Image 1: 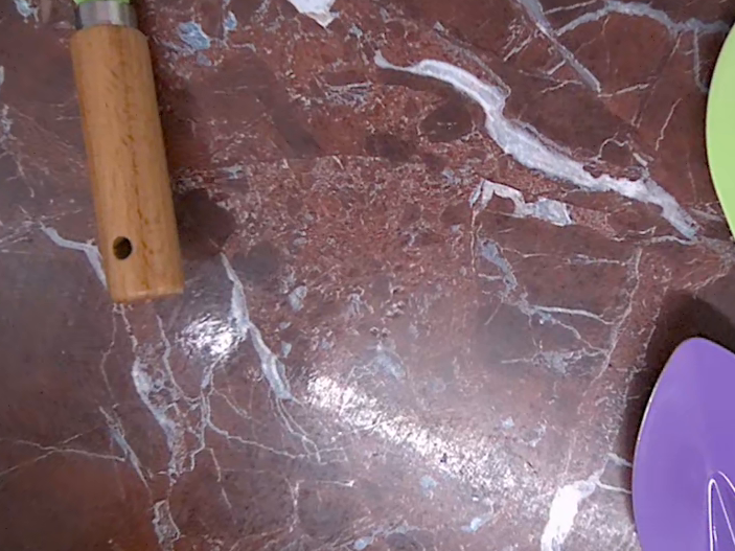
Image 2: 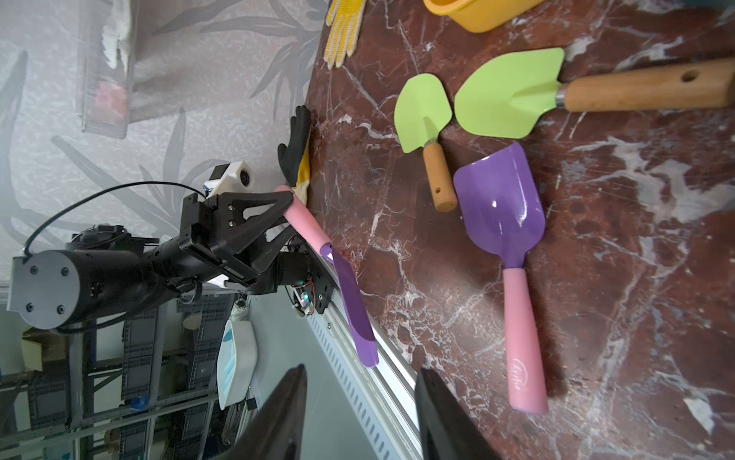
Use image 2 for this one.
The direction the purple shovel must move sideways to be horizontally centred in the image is left.
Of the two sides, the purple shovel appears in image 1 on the right.
